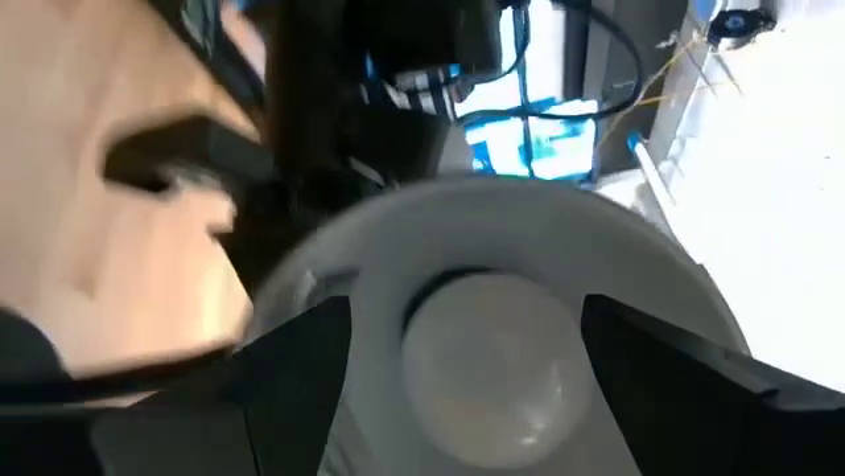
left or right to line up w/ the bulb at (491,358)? From what I can see, right.
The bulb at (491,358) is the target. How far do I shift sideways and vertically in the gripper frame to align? The gripper should go 1.0 cm right and 3.2 cm down.
